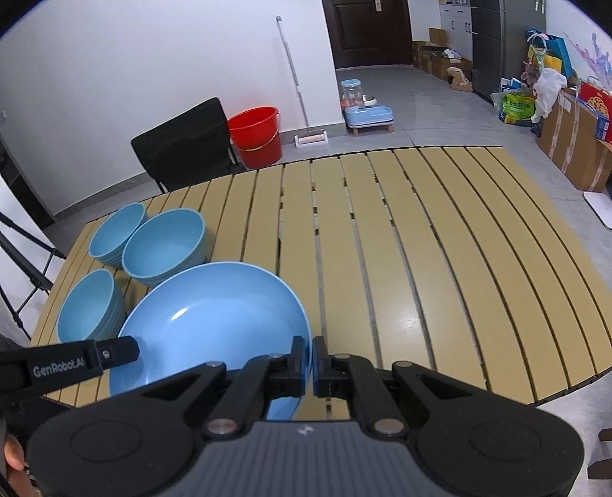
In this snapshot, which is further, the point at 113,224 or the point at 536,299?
the point at 113,224

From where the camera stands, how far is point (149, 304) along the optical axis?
17.6cm

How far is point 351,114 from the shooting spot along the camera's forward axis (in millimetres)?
1519

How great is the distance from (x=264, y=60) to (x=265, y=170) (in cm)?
119.1

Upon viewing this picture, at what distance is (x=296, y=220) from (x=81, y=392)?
472 millimetres

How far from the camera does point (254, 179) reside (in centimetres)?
56.4

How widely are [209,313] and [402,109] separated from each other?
7.328ft

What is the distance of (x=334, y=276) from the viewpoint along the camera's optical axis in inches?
14.78

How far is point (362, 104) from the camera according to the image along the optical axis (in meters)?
1.505

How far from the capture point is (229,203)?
20.78 inches

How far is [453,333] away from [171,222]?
0.457 m

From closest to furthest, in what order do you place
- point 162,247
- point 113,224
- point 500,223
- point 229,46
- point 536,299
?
point 536,299
point 500,223
point 162,247
point 113,224
point 229,46

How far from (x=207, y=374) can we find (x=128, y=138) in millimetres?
2180

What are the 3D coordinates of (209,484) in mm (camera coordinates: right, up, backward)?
(-18, -37, -38)

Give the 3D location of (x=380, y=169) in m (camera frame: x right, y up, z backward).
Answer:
(0.139, 0.206, -0.509)

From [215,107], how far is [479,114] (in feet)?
6.552

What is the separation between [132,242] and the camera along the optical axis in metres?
0.406

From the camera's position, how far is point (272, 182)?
54.3 centimetres

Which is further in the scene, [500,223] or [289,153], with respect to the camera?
[289,153]

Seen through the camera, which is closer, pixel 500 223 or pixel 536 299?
pixel 536 299

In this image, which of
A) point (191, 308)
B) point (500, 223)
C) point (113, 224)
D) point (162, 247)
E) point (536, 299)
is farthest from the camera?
point (113, 224)

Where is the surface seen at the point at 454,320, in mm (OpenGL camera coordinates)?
(173, -53, -303)

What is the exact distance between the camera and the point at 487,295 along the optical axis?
311mm
